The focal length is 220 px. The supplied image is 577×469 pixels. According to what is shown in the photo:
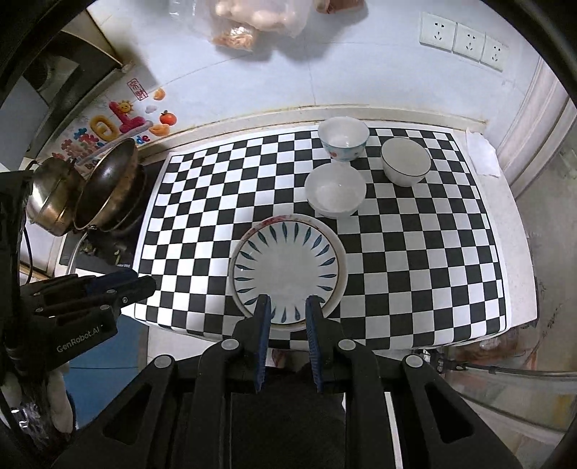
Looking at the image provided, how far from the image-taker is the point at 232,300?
15.96 inches

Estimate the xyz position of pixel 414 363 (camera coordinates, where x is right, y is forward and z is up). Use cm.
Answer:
(4.7, 6.3, -4.4)

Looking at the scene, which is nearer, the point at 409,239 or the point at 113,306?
the point at 113,306

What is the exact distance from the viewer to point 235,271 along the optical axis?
37.7cm

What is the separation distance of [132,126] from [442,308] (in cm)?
98.1

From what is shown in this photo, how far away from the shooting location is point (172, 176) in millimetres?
574

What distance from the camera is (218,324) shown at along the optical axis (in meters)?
0.392

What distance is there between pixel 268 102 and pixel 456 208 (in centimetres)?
53.5

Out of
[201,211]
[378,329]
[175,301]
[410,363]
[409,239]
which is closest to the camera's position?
[410,363]

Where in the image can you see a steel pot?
(51, 195)

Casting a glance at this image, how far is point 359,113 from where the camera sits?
499 mm

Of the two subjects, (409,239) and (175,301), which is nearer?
(409,239)

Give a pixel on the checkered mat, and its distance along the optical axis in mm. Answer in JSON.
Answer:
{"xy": [414, 253], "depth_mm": 366}

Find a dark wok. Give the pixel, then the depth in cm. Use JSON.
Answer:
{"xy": [108, 183], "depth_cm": 54.7}

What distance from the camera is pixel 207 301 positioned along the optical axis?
413 mm

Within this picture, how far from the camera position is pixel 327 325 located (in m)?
0.092

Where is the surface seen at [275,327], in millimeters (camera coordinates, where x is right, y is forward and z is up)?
(-18, 329, -129)

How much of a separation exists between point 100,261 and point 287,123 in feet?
2.364

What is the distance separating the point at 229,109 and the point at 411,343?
0.705 meters

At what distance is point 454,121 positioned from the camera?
0.430m
